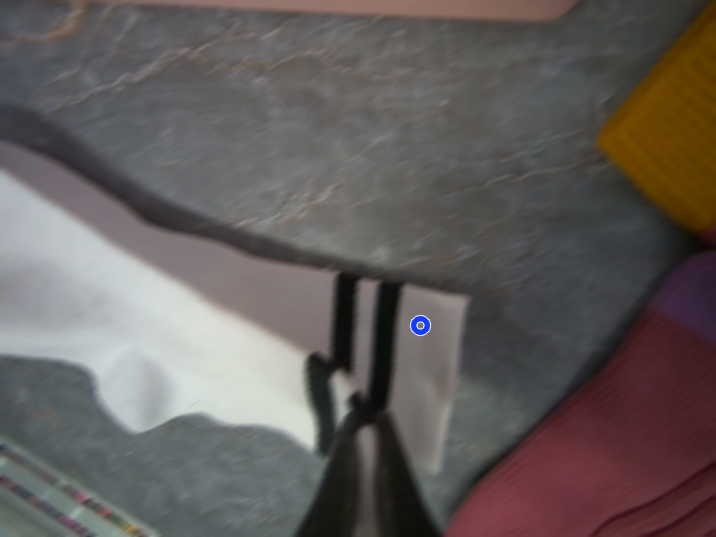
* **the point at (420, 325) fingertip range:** 4.5 centimetres
